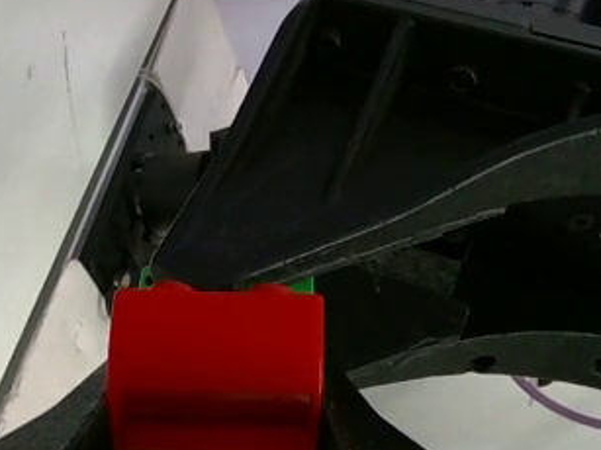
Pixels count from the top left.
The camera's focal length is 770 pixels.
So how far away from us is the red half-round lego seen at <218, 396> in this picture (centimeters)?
10.5 cm

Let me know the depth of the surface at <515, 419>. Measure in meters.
1.447 m

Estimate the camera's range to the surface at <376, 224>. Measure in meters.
0.138 m

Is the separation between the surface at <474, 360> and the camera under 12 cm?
No

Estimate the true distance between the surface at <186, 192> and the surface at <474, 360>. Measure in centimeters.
40.3 cm

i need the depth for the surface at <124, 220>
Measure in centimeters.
56.3 cm

